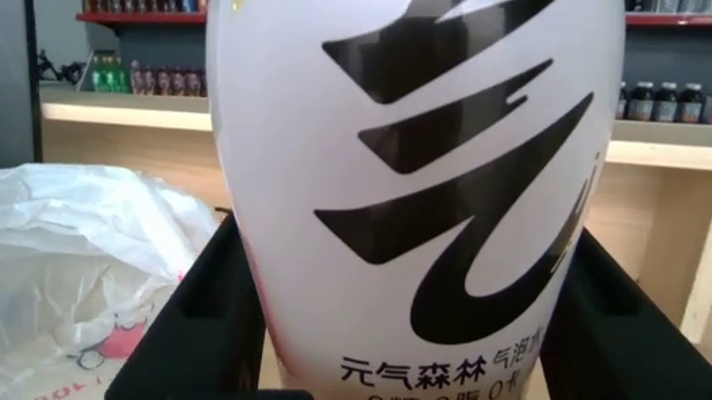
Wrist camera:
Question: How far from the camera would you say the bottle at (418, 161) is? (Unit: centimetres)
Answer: ~5.8 cm

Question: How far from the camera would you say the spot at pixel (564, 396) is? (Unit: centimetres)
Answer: ~8.4 cm

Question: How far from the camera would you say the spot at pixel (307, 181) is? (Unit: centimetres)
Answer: ~6.2 cm

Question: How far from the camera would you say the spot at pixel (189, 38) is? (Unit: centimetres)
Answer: ~166.5 cm

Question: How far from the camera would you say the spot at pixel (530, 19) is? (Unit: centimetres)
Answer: ~5.3 cm

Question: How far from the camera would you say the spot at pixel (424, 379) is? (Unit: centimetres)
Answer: ~7.5 cm

